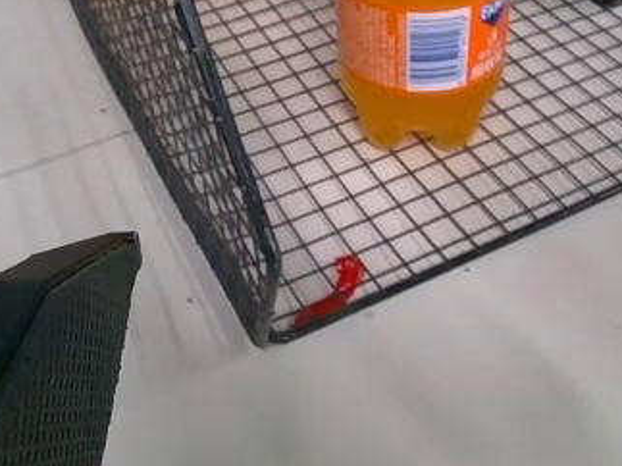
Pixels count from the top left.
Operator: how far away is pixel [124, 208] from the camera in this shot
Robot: Pixel [124, 208] sits about 28.2 cm away.
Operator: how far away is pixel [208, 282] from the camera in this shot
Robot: Pixel [208, 282] sits about 25.6 cm away.
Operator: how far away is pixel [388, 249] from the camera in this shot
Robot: Pixel [388, 249] sits about 26.2 cm away.
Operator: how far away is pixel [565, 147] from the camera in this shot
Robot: Pixel [565, 147] sits about 29.1 cm away.
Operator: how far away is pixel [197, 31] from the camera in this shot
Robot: Pixel [197, 31] sits about 16.1 cm away.
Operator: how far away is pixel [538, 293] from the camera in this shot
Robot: Pixel [538, 293] sits about 24.5 cm away.
